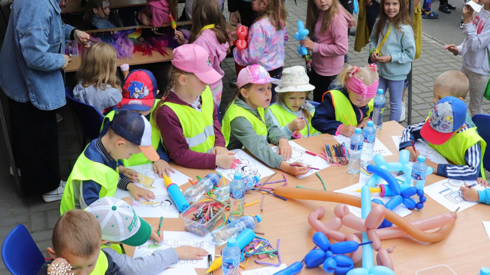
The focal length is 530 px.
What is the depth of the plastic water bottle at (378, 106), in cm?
394.9
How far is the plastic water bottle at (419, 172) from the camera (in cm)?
325.0
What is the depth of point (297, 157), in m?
3.564
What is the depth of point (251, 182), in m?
3.250
